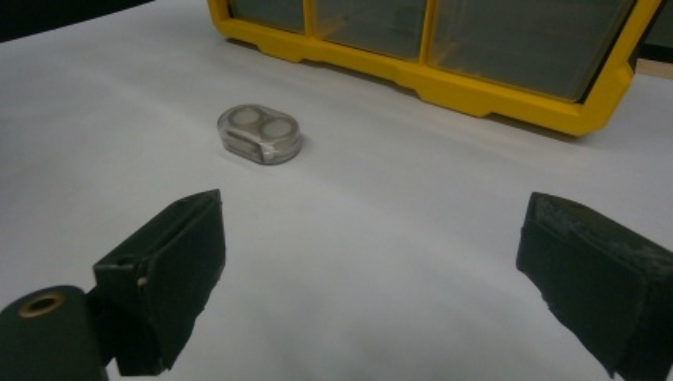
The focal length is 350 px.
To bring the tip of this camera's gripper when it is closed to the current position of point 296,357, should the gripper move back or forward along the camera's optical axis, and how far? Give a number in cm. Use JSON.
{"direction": "forward", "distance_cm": 3.5}

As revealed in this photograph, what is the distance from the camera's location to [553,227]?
79 mm

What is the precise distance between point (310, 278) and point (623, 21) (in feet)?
0.76

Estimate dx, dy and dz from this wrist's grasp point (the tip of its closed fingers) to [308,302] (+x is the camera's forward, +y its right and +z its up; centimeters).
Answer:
(5.3, -2.2, -4.8)

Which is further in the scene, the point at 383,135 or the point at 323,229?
the point at 383,135

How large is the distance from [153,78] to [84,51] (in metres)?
0.14

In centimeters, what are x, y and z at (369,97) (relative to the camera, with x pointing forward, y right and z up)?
(30.3, 2.9, 8.1)

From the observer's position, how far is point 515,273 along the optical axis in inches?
6.78

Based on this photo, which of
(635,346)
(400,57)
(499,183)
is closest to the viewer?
(635,346)

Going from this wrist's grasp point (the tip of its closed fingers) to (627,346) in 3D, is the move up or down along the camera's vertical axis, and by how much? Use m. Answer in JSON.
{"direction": "down", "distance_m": 0.022}

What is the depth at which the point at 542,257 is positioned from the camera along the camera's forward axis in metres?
0.08

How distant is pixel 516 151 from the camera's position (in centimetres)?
24.1

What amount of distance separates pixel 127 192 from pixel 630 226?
0.997ft

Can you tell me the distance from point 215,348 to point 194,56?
33.6 centimetres

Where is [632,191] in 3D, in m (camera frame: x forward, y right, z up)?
(0.209, 0.182, -0.001)

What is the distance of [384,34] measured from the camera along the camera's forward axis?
29.2 centimetres

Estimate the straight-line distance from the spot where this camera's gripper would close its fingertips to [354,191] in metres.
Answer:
0.11

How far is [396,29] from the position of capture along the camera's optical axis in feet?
0.93

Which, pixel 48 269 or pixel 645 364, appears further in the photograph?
pixel 48 269

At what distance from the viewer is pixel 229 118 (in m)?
0.25

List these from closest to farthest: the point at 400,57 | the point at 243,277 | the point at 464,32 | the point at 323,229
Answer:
the point at 243,277, the point at 323,229, the point at 464,32, the point at 400,57

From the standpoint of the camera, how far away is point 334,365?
0.473 feet

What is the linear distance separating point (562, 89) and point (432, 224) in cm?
14.0

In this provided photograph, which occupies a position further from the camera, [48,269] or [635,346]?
[48,269]

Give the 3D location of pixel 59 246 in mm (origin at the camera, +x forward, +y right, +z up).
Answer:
(195, -158, -33)

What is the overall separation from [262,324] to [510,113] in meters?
0.23

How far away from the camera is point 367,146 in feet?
0.83
